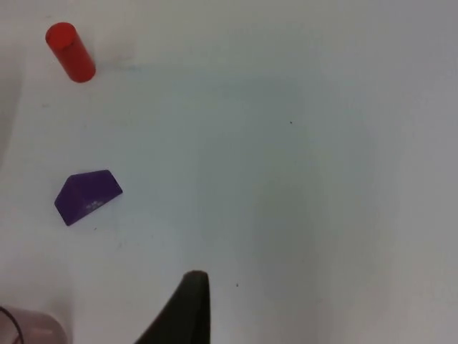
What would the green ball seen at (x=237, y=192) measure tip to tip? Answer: I can't tell, because I don't see any green ball.
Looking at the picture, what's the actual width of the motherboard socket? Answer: I don't see the motherboard socket anywhere in the frame.
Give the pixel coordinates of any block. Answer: (x=87, y=196)
